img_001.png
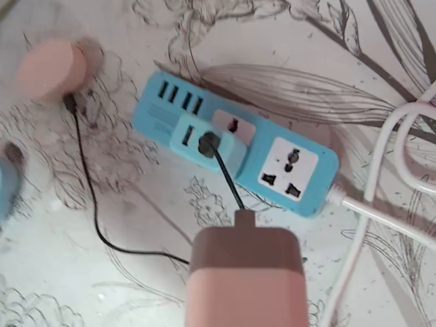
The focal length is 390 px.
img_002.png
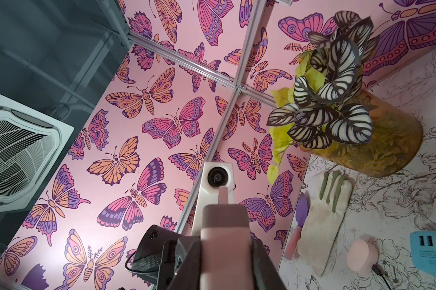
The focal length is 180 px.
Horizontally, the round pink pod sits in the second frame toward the right.
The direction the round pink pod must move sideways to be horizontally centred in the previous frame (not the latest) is right.
